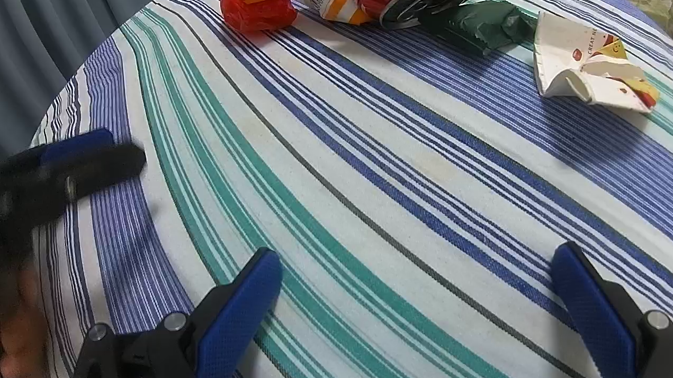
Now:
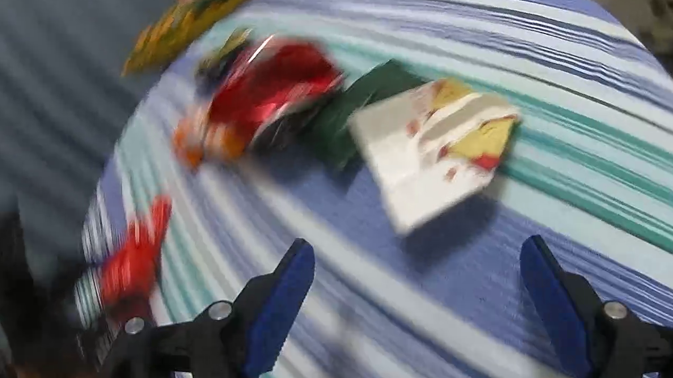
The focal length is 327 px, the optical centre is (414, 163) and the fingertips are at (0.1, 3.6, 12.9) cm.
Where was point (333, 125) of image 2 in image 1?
[472, 21]
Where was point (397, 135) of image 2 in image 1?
[564, 52]
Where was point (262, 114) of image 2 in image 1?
out of view
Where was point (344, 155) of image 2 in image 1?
[489, 45]
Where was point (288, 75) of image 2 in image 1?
out of view
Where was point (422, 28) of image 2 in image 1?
out of view
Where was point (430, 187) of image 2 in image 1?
[608, 89]
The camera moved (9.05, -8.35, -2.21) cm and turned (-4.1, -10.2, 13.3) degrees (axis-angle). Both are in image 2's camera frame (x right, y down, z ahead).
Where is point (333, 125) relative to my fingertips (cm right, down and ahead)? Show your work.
In image 1: (472, 21)
Lens distortion: small
Without the rotation = (472, 21) rotated by (4.1, 10.2, -13.3) degrees = (497, -32)
Disparity in x = 497 − 333 = 164 px
Pixels from centre = 497 − 414 = 83 px
Depth = (focal length × move right − pixels from centre × move ahead) ÷ disparity = (327 × 9.05 − 83 × (-2.21)) ÷ 164 = (2959.35 − (-183.43)) ÷ 164 = 3142.78 ÷ 164 = 19.2 cm
Right of the camera ≈ -4.9 cm
Down from the camera ≈ -2.3 cm
Offset = (right, down, depth) − fingertips = (-4.9, -2.3, 19.2) − (0.1, 3.6, 12.9) = (-5.0, -5.9, 6.3) cm
Between the fingers? no
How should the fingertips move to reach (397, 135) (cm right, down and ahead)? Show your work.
In image 1: (564, 52)
Lens distortion: significant, but it mostly cancels in the depth
Without the rotation = (564, 52) rotated by (4.1, 10.2, -13.3) degrees = (610, -31)
Disparity in x = 610 − 397 = 213 px
Pixels from centre = 610 − 414 = 196 px
Depth = (focal length × move right − pixels from centre × move ahead) ÷ disparity = (327 × 9.05 − 196 × (-2.21)) ÷ 213 = (2959.35 − (-433.16)) ÷ 213 = 3392.51 ÷ 213 = 15.9 cm
Right of the camera = (x − centre x) × depth ÷ focal length = (397 − 414) × 15.9 ÷ 327 = -0.8 cm
Down from the camera = (y − centre y) × depth ÷ focal length = (135 − 163) × 15.9 ÷ 327 = -1.4 cm
Offset = (right, down, depth) − fingertips = (-0.8, -1.4, 15.9) − (0.1, 3.6, 12.9) = (-0.9, -5.0, 3.0) cm
Between the fingers? no
